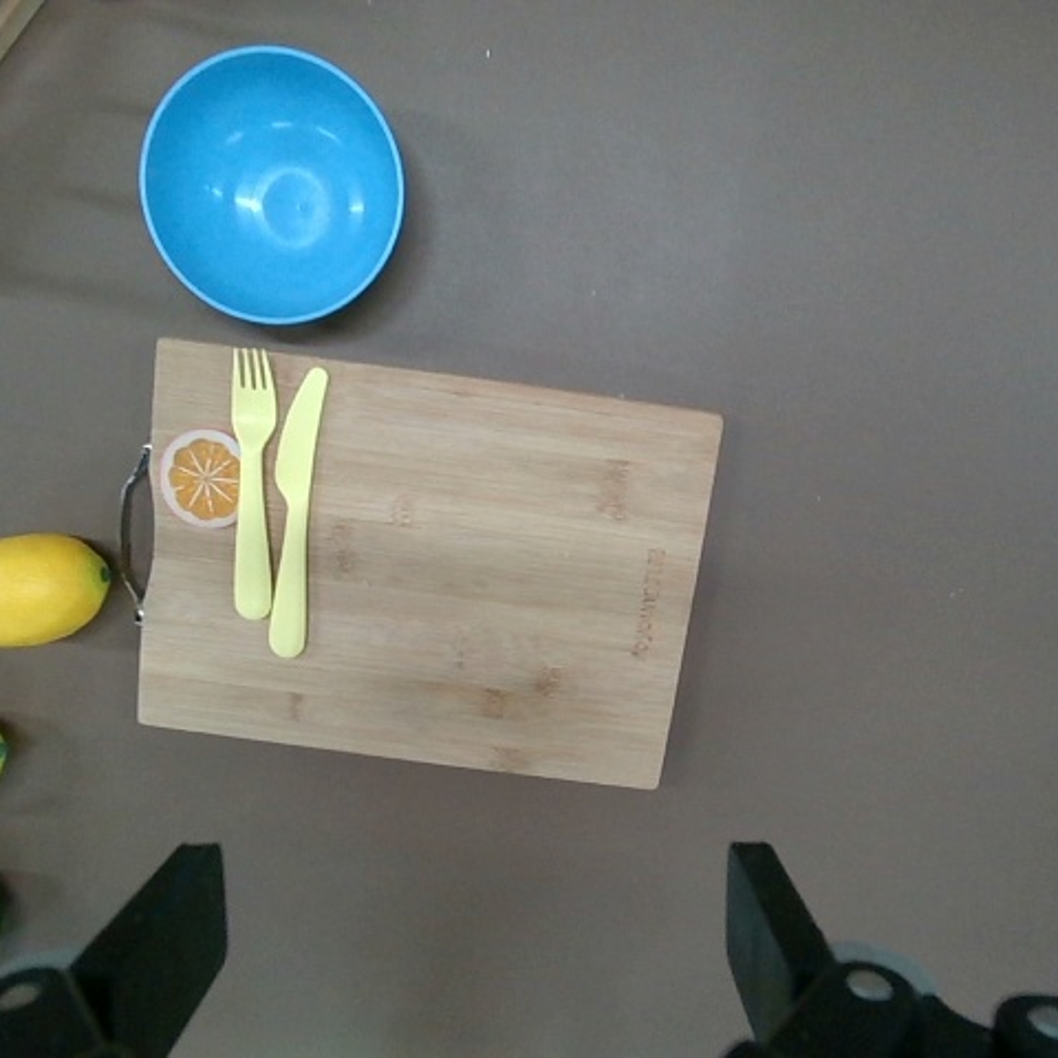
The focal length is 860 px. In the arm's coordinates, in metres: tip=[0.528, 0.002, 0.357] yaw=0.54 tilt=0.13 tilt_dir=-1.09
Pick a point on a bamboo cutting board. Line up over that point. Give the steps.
Bamboo cutting board: pixel (508, 534)
Spot straight below the gripper: (518, 514)
Error right in the picture ≈ -0.006 m
Error up in the picture ≈ -0.013 m
Picture right, in the arm's axes = (cos(yaw), sin(yaw)) = (cos(0.54), sin(0.54)) = (0.858, 0.514)
Picture up, in the arm's axes = (-sin(yaw), cos(yaw)) = (-0.514, 0.858)
Move = error right * picture right + error up * picture up = -0.006 * (0.858, 0.514) + (-0.013) * (-0.514, 0.858) = (0.002, -0.014) m
New position = tip + move = (0.528, 0.002) + (0.002, -0.014) = (0.530, -0.012) m
Length of the move = sqrt(0.002^2 + (-0.014)^2) = 0.014 m
Lined up before the move (within 0.02 m)? 0.014 < 0.02, so yes
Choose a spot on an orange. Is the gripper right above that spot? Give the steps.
Orange: pixel (199, 461)
Spot straight below the gripper: (518, 514)
Error right in the picture ≈ -0.185 m
Error up in the picture ≈ 0.036 m
Picture right, in the arm's axes = (cos(yaw), sin(yaw)) = (cos(0.54), sin(0.54)) = (0.858, 0.514)
Picture up, in the arm's axes = (-sin(yaw), cos(yaw)) = (-0.514, 0.858)
Move = error right * picture right + error up * picture up = -0.185 * (0.858, 0.514) + 0.036 * (-0.514, 0.858) = (-0.177, -0.064) m
New position = tip + move = (0.528, 0.002) + (-0.177, -0.064) = (0.351, -0.062) m
Length of the move = sqrt((-0.177)^2 + (-0.064)^2) = 0.188 m
Lined up (within 0.02 m)? 0.188 >= 0.02, so no
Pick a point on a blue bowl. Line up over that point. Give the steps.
Blue bowl: pixel (272, 164)
Spot straight below the gripper: (518, 514)
Error right in the picture ≈ -0.131 m
Error up in the picture ≈ 0.199 m
Picture right, in the arm's axes = (cos(yaw), sin(yaw)) = (cos(0.54), sin(0.54)) = (0.858, 0.514)
Picture up, in the arm's axes = (-sin(yaw), cos(yaw)) = (-0.514, 0.858)
Move = error right * picture right + error up * picture up = -0.131 * (0.858, 0.514) + 0.199 * (-0.514, 0.858) = (-0.215, 0.103) m
New position = tip + move = (0.528, 0.002) + (-0.215, 0.103) = (0.313, 0.105) m
Length of the move = sqrt((-0.215)^2 + 0.103^2) = 0.238 m
Lined up before the move (within 0.02 m)? 0.238 >= 0.02, so no
